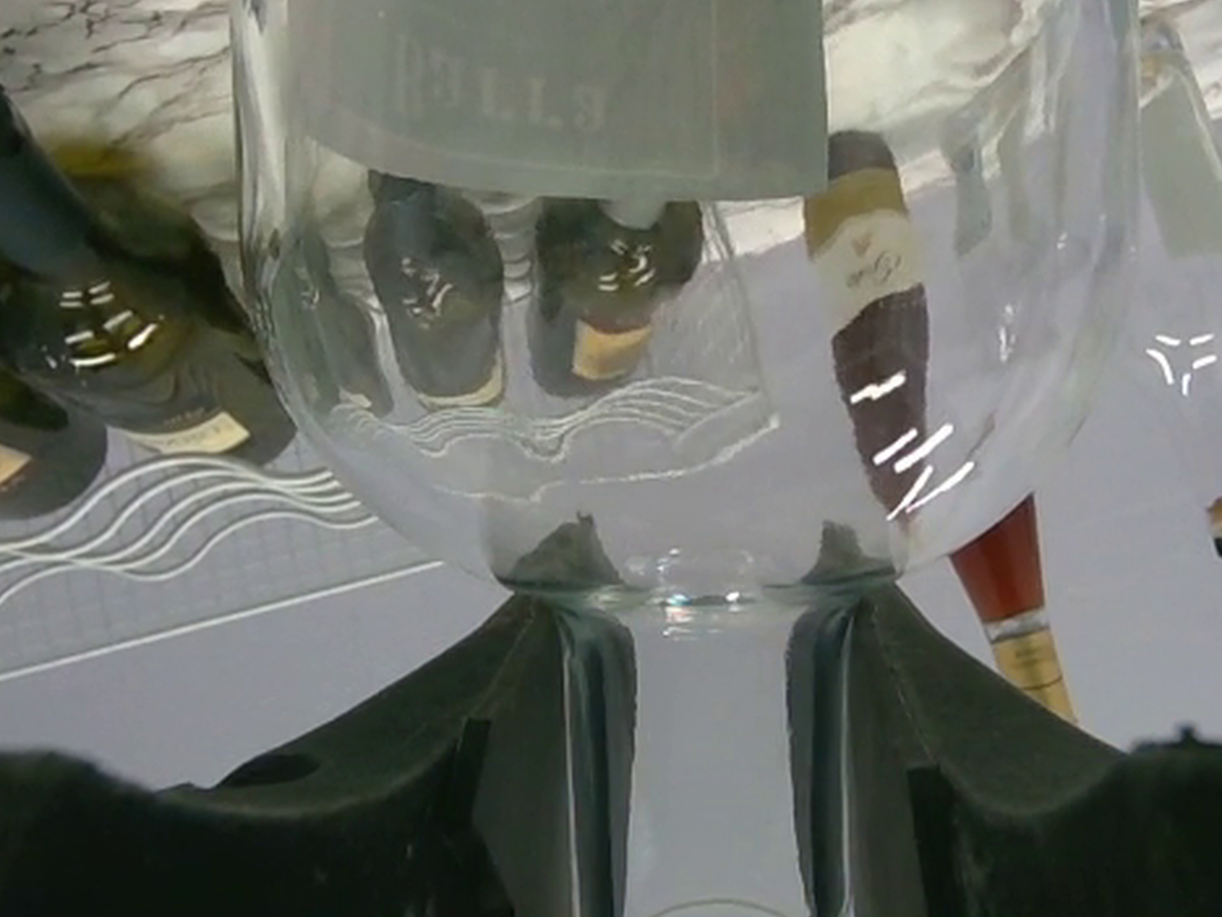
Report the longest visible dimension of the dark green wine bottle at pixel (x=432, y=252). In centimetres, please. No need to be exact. My estimate is 2 cm.
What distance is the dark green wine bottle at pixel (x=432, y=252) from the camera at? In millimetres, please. Roughly 90 mm.
